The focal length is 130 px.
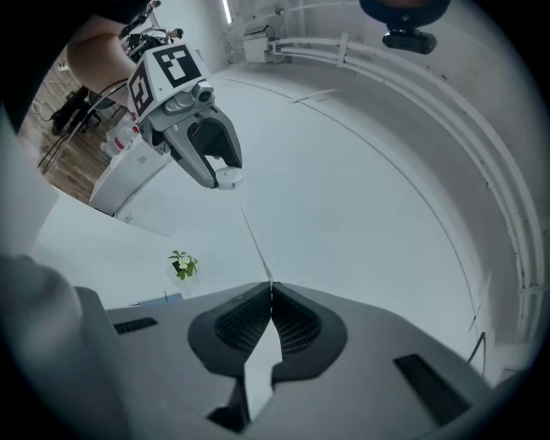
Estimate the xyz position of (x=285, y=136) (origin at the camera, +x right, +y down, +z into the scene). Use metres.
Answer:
(0.081, -0.590, 0.827)

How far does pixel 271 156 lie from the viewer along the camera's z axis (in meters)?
0.759

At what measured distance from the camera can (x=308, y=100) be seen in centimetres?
104.7

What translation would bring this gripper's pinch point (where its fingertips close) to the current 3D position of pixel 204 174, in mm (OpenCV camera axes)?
(-81, -111, 43)

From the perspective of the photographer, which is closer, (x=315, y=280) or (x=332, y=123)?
(x=315, y=280)

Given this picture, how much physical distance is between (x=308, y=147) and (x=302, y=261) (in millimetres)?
697

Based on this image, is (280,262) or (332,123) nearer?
(280,262)

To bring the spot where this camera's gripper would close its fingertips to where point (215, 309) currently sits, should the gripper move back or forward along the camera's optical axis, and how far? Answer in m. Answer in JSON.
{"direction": "back", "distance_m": 0.049}

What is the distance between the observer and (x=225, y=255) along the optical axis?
0.559 m

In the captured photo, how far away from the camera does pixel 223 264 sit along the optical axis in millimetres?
545

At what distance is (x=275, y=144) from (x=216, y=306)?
3.017 feet

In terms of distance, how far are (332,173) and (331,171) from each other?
0.042 ft

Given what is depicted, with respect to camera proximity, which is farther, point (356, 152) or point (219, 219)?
point (356, 152)

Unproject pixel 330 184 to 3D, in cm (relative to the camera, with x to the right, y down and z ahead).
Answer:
(29.9, -18.8, 65.0)

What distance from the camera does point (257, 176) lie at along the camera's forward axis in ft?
2.327

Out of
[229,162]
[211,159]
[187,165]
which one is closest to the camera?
[187,165]

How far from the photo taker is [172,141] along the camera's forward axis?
0.373 feet

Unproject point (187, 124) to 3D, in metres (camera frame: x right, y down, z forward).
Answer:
(-0.108, -0.120, 0.124)

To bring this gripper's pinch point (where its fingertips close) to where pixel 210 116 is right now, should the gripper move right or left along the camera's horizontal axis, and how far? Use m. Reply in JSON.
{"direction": "left", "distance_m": 0.087}

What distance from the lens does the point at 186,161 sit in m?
0.133

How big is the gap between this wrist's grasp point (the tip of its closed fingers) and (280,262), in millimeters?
444

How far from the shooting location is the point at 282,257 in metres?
0.538

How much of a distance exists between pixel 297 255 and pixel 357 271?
27.1 cm

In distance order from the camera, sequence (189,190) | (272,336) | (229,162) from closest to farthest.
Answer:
(229,162), (272,336), (189,190)

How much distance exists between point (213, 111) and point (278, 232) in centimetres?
49.5

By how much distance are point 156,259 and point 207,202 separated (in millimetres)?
384

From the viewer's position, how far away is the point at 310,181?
0.666 meters
